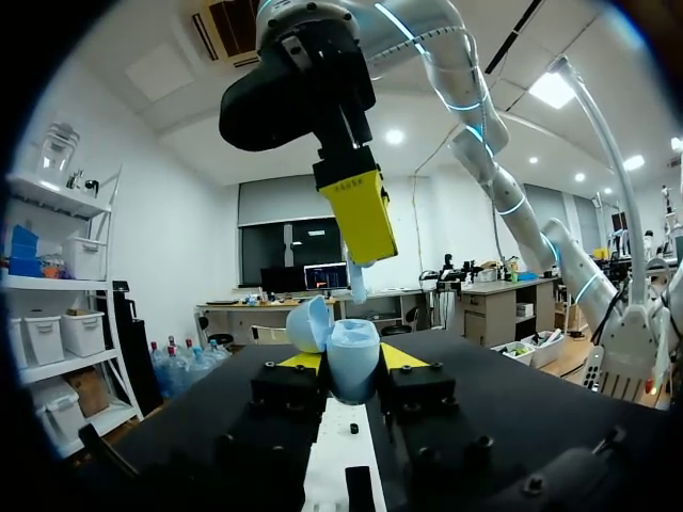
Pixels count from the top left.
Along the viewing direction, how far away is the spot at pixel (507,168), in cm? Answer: It's 274.4 centimetres away.
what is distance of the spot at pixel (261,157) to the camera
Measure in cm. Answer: The spot at pixel (261,157) sits about 238.1 centimetres away.
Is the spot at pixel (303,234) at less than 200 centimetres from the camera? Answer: no
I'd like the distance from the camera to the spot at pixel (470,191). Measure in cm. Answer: About 306.1 centimetres.
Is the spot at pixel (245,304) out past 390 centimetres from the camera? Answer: no
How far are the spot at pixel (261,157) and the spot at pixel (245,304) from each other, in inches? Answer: My estimate is 68.6 inches.
